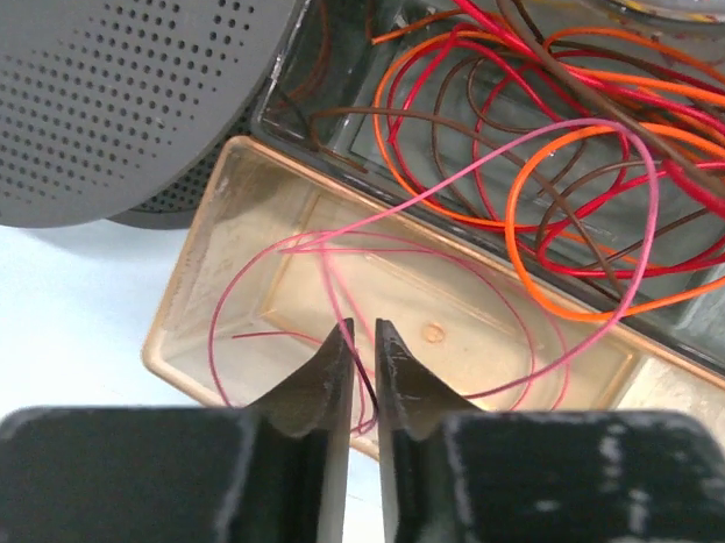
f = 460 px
Range to pixel column 137, row 284 in meters? Tell me briefly.
Answer: Looks like 0.217 m.
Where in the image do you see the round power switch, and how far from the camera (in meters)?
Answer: No round power switch in view, so I can't say.
Range to the amber tray @ column 190, row 318 in meters? Tell me briefly.
Answer: It's about 0.153 m away.
please estimate depth for pixel column 25, row 263
Answer in meters. Tell me briefly.
Answer: Maybe 0.231 m.
